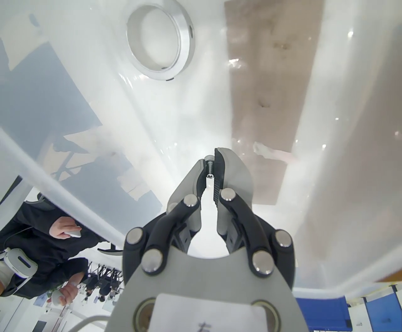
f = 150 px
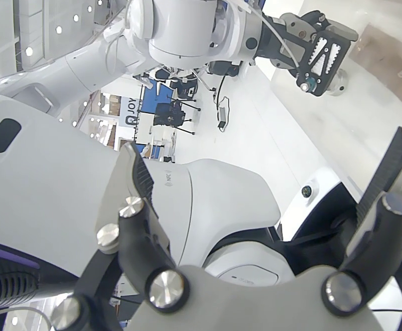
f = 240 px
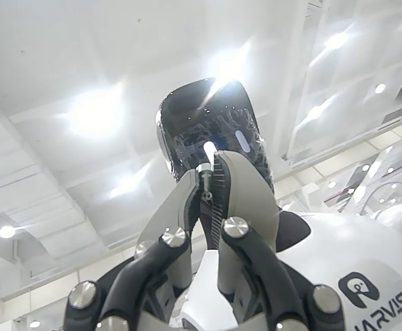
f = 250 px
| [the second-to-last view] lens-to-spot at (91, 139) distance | 44.2 centimeters |
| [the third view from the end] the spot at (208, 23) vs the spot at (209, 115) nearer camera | The spot at (208, 23) |
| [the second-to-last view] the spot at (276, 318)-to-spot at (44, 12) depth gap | 482.2 centimeters |
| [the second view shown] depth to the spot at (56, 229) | 33.5 centimeters |
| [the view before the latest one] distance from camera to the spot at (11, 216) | 31.0 centimeters |
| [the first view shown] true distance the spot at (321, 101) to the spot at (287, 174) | 8.3 centimeters |
